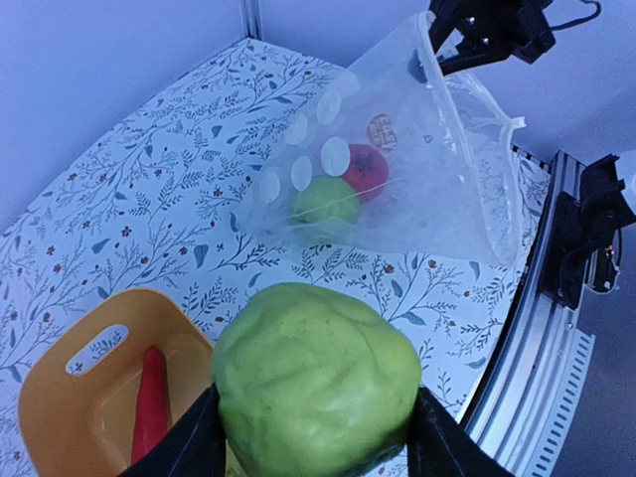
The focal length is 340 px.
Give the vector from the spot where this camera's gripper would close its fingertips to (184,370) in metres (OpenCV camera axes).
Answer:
(-0.142, 0.095, 0.235)

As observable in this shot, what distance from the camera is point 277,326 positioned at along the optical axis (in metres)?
0.084

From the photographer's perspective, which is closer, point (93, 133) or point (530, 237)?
point (530, 237)

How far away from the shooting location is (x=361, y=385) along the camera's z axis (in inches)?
2.92

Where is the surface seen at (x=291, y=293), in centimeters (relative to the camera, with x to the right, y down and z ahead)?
(-0.7, 1.7, 9.4)

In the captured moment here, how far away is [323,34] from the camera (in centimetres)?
64.1

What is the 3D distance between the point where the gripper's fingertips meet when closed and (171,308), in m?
0.214

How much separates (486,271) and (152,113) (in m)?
0.606

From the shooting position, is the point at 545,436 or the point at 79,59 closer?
the point at 545,436

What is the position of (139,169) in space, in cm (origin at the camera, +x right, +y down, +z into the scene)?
(-27.7, -10.2, 48.1)

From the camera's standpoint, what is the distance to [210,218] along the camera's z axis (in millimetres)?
434

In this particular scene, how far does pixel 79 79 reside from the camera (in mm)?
440

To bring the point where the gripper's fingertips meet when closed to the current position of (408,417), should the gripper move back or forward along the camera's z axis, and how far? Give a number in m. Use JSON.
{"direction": "back", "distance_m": 0.020}

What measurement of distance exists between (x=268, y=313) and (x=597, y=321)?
1.610 feet

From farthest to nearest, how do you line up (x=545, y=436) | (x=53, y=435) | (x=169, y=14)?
(x=169, y=14) > (x=545, y=436) > (x=53, y=435)

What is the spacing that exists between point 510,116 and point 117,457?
2.552 feet

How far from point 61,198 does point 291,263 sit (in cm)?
41.3

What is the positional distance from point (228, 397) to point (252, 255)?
0.330m

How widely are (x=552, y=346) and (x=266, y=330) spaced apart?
41.5 centimetres

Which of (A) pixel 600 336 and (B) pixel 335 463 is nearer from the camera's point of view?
(B) pixel 335 463

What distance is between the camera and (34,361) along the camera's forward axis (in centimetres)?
32.2

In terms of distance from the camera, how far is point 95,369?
0.277 metres

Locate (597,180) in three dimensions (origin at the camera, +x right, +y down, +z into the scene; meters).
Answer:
(0.337, -0.064, 0.304)

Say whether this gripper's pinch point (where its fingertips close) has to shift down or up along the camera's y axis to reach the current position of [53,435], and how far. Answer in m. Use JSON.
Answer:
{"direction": "down", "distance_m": 0.139}

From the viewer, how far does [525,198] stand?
0.453m

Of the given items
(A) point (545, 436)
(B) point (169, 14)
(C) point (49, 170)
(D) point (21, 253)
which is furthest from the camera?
(B) point (169, 14)

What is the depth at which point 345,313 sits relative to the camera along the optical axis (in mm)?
91
